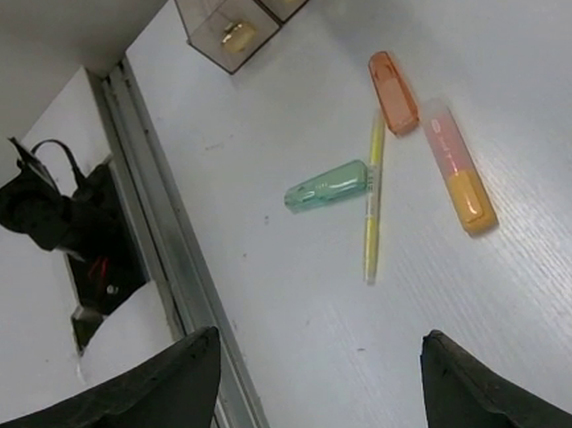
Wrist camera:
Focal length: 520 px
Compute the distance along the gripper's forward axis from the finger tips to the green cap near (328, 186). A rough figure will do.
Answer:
Around 10 in
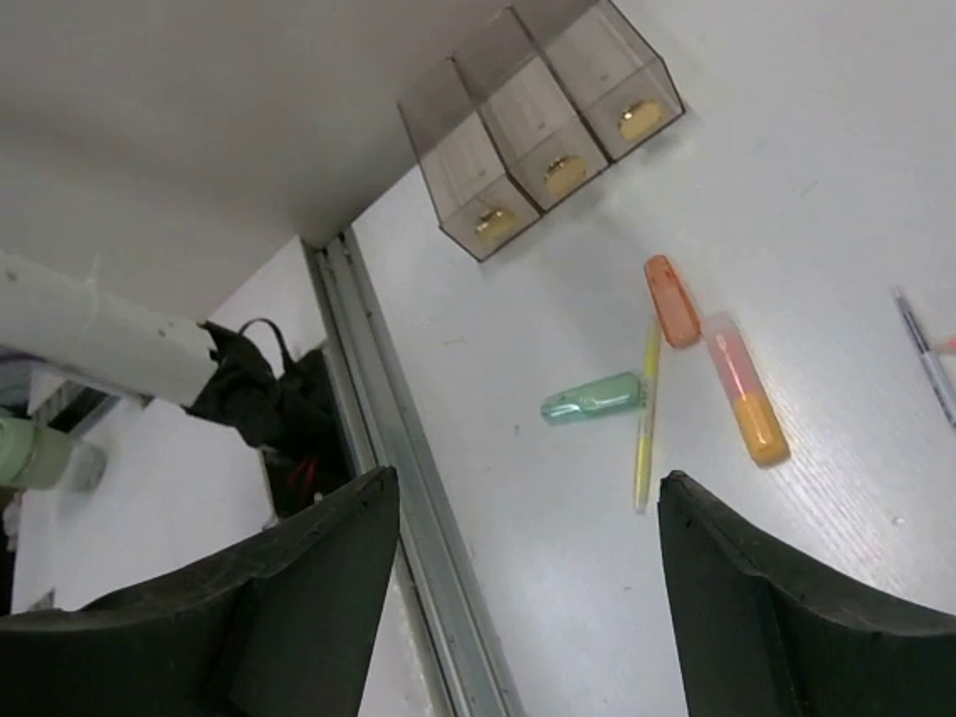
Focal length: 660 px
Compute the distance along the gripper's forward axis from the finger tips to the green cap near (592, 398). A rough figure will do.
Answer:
Around 10 in
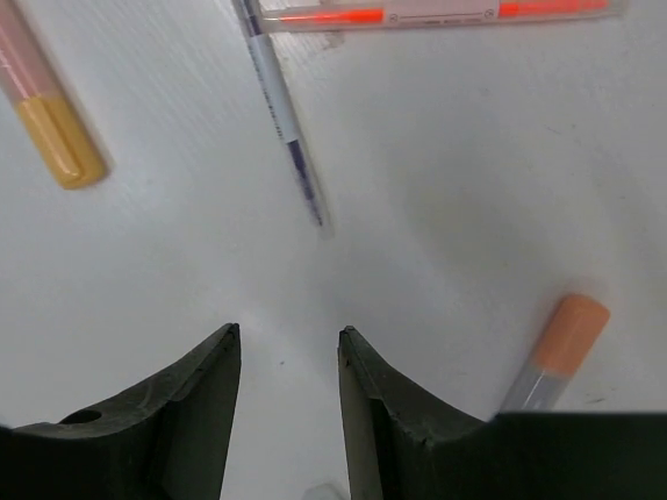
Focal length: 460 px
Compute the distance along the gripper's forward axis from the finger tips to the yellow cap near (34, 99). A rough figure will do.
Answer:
Around 5 in
